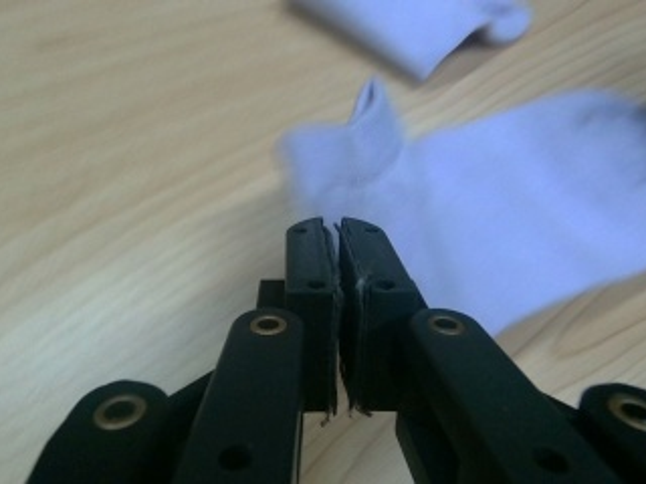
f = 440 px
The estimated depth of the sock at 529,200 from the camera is 17.4 centimetres.
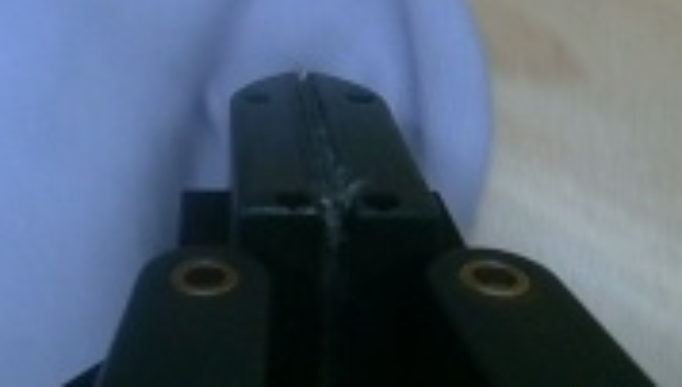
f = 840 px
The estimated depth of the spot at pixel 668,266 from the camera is 13.2 centimetres.
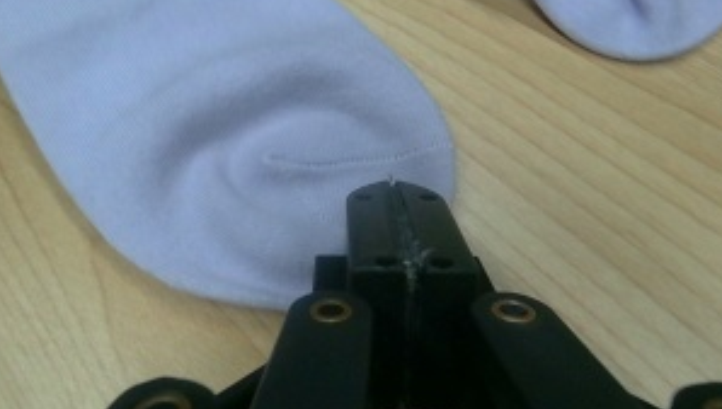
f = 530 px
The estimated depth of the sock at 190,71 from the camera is 11.3 centimetres.
